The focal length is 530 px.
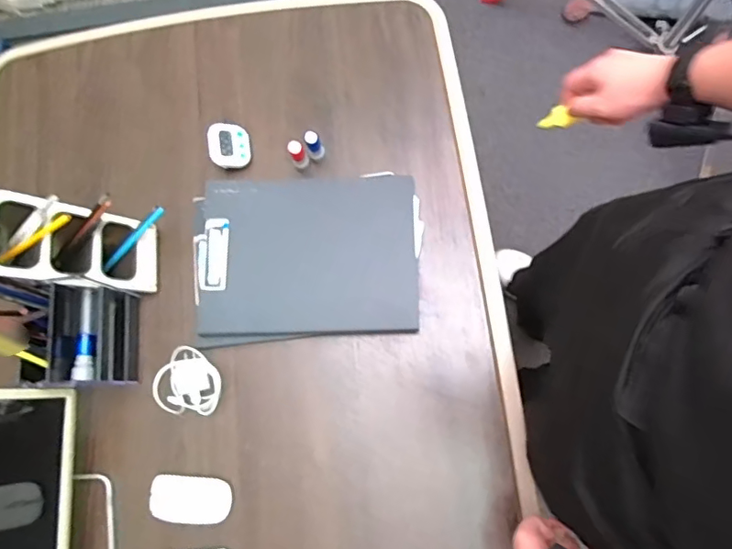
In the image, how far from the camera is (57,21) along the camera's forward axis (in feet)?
5.867

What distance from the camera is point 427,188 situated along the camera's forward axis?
0.800 meters

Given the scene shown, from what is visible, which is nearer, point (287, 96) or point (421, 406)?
point (421, 406)

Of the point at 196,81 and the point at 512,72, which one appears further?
the point at 512,72

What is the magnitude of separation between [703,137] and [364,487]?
0.584m

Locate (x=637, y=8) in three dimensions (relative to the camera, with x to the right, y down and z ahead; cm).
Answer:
(79.3, -77.4, 153.6)

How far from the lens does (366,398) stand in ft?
2.463

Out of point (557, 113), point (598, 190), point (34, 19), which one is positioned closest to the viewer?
point (557, 113)

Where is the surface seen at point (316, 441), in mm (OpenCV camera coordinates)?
(-70, 236, 746)

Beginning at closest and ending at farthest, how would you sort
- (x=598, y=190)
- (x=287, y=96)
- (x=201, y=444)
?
(x=201, y=444), (x=287, y=96), (x=598, y=190)

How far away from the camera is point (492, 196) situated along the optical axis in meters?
1.560

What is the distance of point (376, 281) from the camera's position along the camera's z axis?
76.4 cm

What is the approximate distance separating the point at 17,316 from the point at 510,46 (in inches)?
59.01

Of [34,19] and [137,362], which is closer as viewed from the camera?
[137,362]

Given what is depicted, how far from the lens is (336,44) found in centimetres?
87.5

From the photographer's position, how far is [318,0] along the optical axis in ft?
2.969

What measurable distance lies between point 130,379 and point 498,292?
1.797ft

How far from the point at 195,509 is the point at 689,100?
757 millimetres

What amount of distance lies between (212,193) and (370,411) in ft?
1.328

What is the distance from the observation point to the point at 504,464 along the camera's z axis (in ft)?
2.329

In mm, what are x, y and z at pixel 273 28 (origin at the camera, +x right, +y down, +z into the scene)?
(-155, -413, 884)

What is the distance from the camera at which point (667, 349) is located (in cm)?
37.8

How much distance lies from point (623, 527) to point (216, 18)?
92.4 centimetres
